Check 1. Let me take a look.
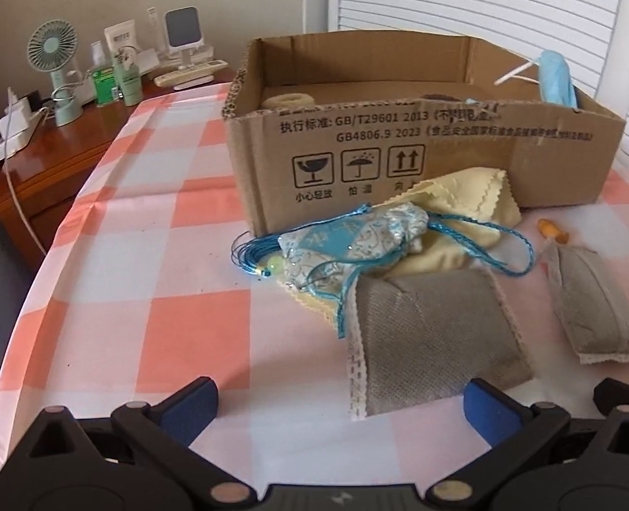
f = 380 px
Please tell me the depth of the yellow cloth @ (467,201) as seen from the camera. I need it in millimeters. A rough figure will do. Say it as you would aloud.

one hundred eighty-five millimetres

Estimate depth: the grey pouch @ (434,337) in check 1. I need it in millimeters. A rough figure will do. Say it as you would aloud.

one hundred forty-seven millimetres

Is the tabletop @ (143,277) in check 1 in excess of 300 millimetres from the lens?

nope

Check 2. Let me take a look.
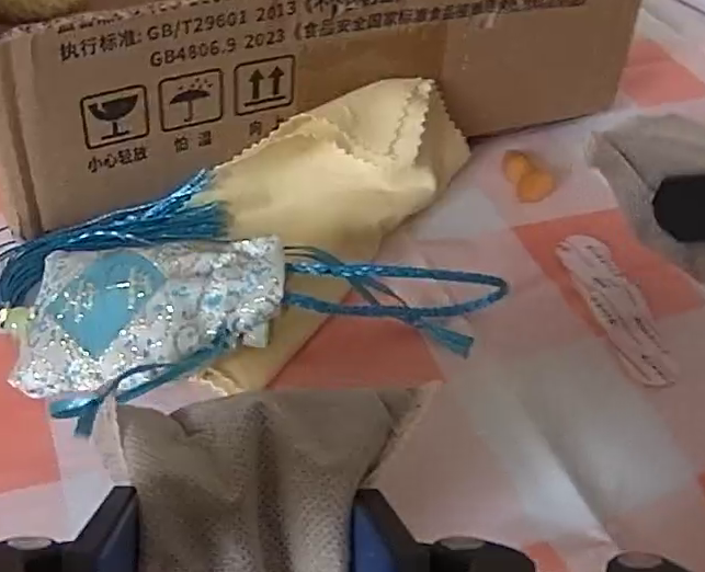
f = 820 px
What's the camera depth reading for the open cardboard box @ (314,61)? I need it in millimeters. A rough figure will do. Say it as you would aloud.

two hundred fifty-five millimetres

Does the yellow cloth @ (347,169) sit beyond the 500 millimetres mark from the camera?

nope

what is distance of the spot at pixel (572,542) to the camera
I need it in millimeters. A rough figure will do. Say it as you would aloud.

one hundred ninety-nine millimetres

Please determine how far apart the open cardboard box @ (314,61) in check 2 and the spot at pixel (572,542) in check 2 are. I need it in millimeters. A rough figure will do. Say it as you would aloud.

one hundred sixty-three millimetres

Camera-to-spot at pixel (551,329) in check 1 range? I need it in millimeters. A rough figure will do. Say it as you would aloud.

one hundred sixty-two millimetres

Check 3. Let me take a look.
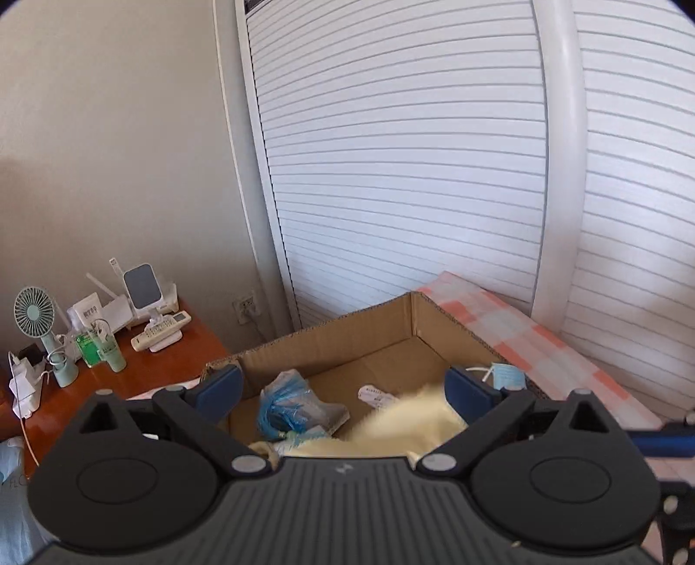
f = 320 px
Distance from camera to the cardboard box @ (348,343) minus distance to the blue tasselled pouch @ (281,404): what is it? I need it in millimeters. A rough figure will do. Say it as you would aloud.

seventy-eight millimetres

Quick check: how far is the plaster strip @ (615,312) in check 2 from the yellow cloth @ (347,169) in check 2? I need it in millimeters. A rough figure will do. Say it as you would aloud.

one hundred one millimetres

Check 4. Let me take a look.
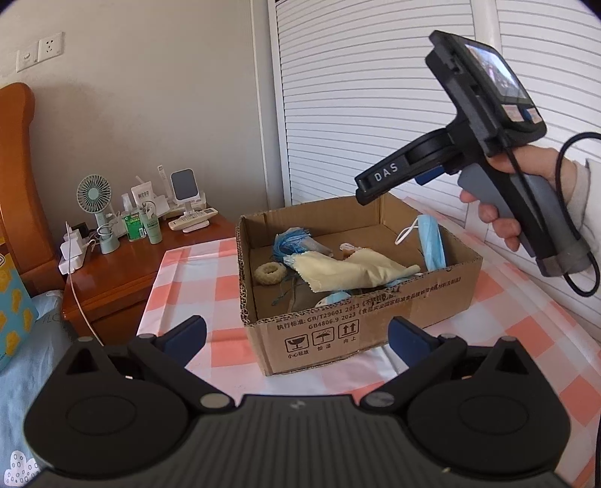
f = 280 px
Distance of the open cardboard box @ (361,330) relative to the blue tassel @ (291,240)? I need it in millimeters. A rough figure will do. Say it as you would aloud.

one hundred eighty-four millimetres

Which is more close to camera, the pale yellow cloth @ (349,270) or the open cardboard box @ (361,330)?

the open cardboard box

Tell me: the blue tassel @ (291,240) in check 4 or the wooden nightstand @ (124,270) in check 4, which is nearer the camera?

the blue tassel

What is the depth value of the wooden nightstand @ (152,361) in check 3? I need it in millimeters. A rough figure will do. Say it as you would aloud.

five hundred sixteen millimetres

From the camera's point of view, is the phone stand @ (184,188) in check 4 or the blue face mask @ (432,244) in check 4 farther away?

the phone stand

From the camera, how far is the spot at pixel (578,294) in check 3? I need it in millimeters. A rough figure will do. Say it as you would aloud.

three hundred fifty millimetres

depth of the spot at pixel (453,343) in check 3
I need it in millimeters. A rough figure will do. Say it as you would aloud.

three hundred nineteen millimetres

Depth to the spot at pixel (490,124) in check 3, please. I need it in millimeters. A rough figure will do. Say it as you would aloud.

three hundred seventy-seven millimetres

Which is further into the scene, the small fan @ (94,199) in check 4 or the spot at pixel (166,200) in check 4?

the spot at pixel (166,200) in check 4

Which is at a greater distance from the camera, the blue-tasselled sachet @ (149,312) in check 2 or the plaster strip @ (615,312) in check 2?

the plaster strip

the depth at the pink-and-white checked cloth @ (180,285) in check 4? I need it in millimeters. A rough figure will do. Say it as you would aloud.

three hundred ninety-three millimetres

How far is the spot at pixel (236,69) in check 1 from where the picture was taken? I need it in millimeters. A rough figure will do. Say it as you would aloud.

nine hundred millimetres

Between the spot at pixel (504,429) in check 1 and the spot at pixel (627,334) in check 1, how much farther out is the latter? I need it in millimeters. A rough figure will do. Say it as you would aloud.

forty-one millimetres

